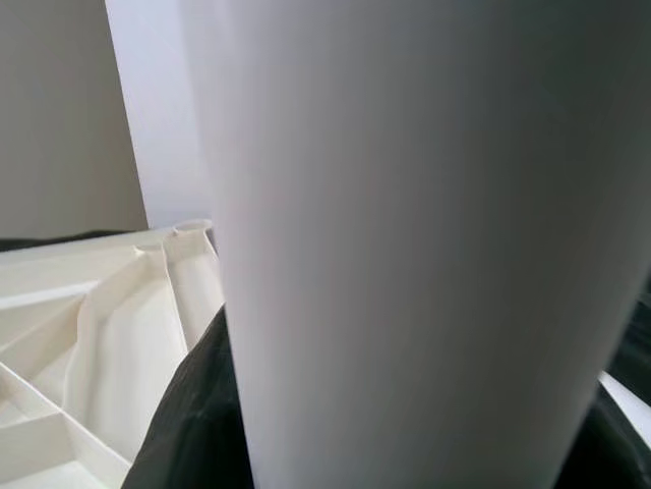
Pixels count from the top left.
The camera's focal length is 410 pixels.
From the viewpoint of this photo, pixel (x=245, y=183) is 5.8 centimeters away.
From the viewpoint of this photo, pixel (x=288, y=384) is 6.2 centimeters away.
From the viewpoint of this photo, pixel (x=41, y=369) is 33.7 centimeters away.
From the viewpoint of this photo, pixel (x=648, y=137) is 4.8 centimeters away.
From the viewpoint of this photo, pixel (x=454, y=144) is 4.6 centimeters away.
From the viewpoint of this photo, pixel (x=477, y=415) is 5.8 centimeters away.
